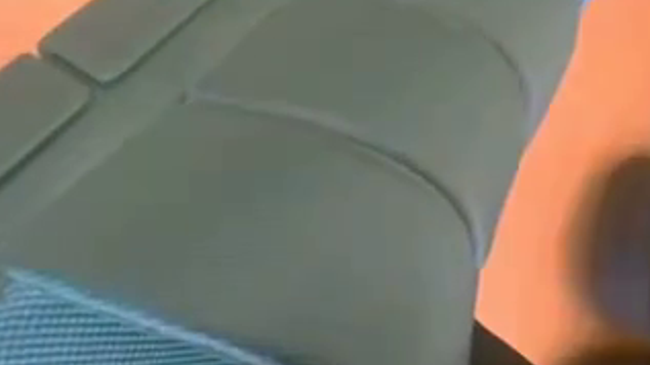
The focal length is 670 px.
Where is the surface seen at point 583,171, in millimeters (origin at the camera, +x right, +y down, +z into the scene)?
(107, -5, 271)

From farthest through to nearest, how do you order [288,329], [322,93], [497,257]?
[497,257], [322,93], [288,329]

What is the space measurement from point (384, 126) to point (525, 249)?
0.612 ft

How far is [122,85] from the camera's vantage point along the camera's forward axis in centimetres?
9.8

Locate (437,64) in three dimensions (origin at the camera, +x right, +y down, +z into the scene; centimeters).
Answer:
(1.7, -1.8, 10.3)

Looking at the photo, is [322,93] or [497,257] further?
[497,257]

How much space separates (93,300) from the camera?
73 mm

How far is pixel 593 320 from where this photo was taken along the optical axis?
0.28 metres

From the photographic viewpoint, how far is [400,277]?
0.08 metres

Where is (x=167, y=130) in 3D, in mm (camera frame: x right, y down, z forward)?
(-21, -7, 90)

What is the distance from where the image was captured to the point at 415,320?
0.08 metres

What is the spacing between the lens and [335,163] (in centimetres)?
8.8

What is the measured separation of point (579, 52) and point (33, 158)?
0.744 ft

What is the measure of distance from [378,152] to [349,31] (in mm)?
23

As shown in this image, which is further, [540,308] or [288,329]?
[540,308]

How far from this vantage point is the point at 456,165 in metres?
0.10

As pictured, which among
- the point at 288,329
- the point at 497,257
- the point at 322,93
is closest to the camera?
the point at 288,329

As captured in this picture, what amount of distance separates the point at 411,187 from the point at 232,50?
0.04m

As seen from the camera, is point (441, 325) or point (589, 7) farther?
point (589, 7)

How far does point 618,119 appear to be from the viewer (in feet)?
0.91

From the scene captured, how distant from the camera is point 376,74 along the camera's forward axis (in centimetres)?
9.8
